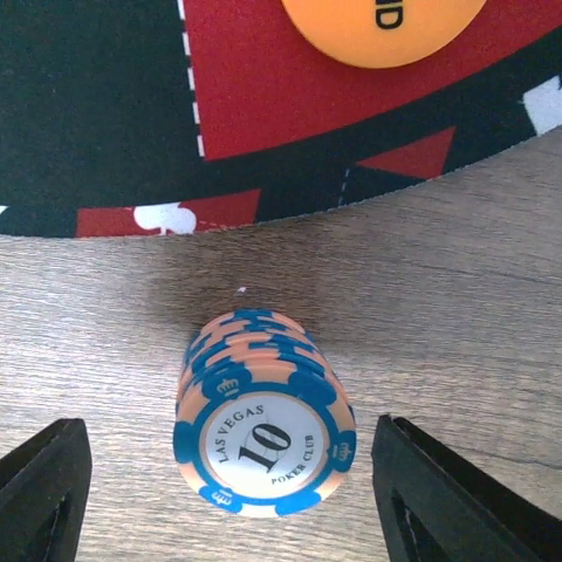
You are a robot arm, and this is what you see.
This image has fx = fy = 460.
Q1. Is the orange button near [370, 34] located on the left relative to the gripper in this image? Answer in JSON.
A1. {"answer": false}

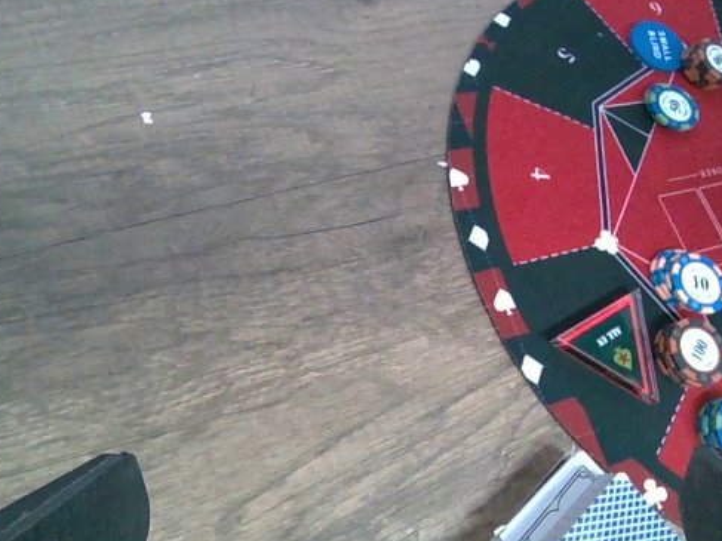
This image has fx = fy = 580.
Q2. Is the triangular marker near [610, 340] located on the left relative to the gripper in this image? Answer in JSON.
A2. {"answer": false}

